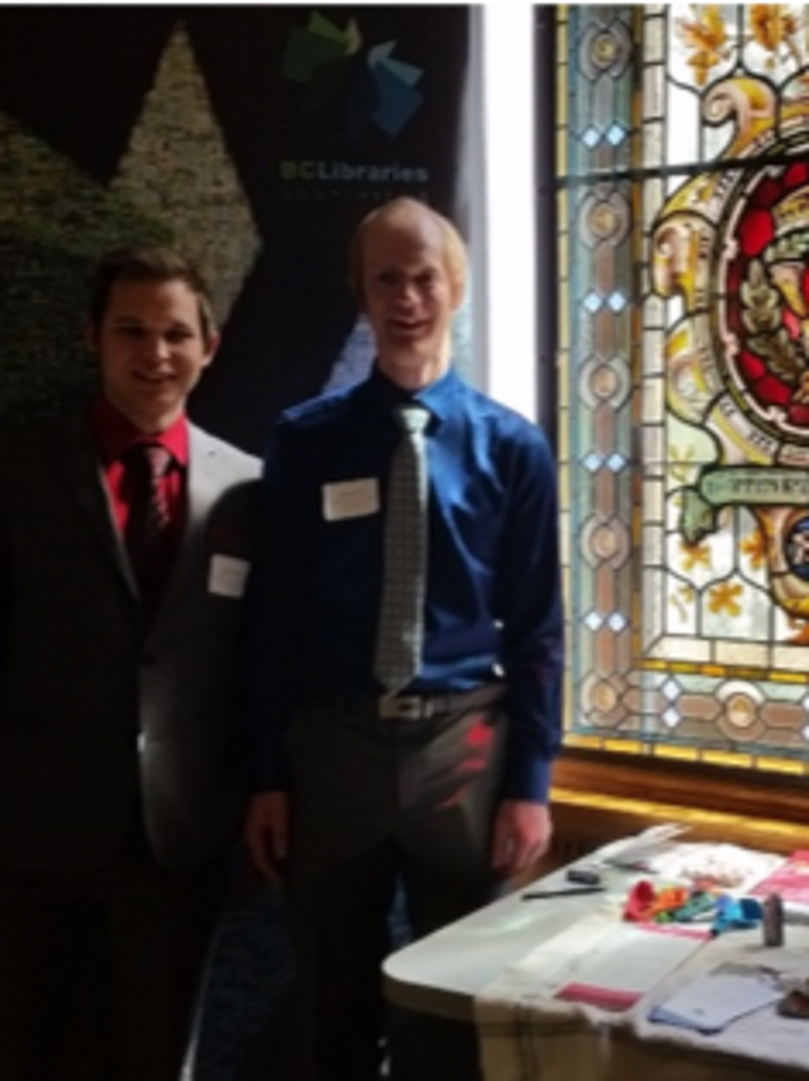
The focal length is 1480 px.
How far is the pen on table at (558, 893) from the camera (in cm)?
209.4
